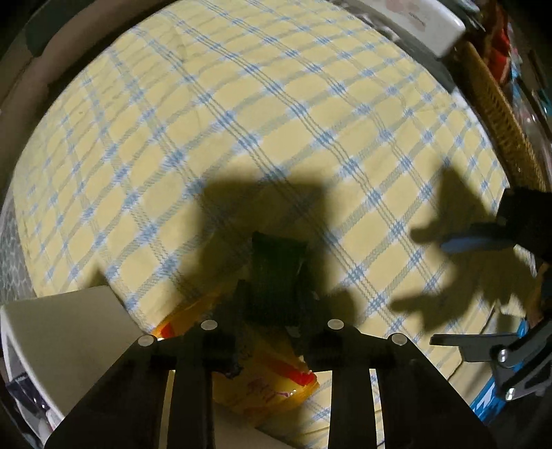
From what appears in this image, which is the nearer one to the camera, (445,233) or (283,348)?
(283,348)

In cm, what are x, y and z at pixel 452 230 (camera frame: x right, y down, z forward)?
(15.8, 0.1, 13.7)

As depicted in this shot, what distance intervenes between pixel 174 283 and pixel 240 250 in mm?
52

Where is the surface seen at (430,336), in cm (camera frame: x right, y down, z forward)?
(14.0, 9.4, 13.1)

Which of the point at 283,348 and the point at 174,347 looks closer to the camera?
the point at 174,347

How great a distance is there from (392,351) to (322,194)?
0.340 ft

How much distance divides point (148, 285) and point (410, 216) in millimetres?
199

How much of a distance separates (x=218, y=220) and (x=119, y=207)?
0.085 meters

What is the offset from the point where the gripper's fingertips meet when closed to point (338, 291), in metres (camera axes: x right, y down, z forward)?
(0.045, 0.006, 0.002)

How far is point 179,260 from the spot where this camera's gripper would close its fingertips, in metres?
0.063

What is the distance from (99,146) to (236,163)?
0.138 metres

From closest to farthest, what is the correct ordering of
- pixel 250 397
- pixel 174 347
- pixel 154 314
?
pixel 174 347
pixel 250 397
pixel 154 314

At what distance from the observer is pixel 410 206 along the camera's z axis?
0.138m

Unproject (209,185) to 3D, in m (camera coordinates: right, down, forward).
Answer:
(-0.041, -0.029, 0.135)

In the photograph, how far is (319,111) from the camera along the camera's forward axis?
140mm

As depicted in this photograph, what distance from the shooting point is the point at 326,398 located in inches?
5.00

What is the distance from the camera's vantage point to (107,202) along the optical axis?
13.3 cm

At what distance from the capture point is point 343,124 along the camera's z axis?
0.459 feet

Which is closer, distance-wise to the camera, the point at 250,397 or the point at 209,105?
the point at 250,397

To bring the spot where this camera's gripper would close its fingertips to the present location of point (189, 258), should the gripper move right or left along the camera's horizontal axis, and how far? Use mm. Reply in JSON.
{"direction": "left", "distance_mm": 54}

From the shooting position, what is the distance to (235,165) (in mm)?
136

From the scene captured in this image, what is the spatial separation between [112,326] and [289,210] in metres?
0.148

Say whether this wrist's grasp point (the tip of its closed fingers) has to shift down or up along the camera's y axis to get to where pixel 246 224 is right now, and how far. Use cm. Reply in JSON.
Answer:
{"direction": "up", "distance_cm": 3.8}

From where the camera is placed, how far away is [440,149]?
141 mm

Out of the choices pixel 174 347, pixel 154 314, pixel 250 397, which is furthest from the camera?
pixel 154 314

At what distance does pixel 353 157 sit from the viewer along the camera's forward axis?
0.454ft

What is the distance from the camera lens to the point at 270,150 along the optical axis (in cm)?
13.7
